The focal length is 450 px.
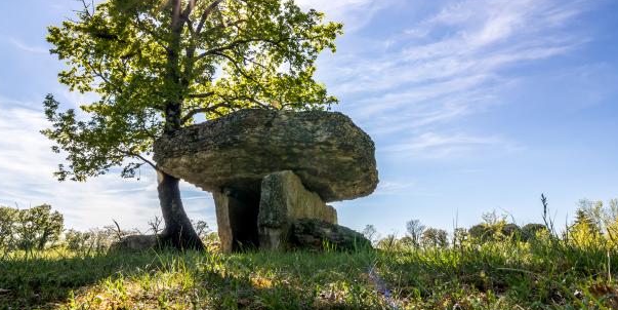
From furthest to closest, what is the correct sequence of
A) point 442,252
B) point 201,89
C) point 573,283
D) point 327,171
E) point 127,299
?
point 201,89 → point 327,171 → point 442,252 → point 127,299 → point 573,283

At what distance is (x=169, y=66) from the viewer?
52.6ft

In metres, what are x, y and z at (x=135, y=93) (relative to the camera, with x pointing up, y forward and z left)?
(2.15, 15.96, 6.11)

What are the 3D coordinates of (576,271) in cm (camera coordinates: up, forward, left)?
(-101, 395, -231)

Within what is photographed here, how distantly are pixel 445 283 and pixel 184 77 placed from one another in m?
14.2

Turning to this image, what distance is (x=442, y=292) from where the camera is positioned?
359 centimetres

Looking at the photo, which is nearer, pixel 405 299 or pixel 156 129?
pixel 405 299

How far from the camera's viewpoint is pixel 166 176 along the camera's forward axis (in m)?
17.5

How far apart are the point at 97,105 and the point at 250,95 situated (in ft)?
20.8

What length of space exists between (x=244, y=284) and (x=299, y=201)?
8.31m

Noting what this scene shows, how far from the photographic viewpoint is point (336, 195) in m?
14.8

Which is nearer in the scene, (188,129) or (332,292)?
(332,292)

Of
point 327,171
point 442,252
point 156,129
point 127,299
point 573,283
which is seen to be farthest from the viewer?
point 156,129

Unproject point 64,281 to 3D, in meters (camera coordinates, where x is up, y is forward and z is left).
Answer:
(-1.49, 5.29, 2.88)

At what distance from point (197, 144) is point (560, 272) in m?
10.5

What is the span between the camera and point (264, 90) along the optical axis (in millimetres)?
20309

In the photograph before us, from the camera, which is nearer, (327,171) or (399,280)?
(399,280)

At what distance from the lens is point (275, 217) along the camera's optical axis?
11.5 meters

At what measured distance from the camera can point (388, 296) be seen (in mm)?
3354

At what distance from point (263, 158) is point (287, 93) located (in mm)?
7854

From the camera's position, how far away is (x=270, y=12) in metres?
19.3

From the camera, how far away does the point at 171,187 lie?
1733 cm

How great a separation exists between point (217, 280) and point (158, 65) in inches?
513
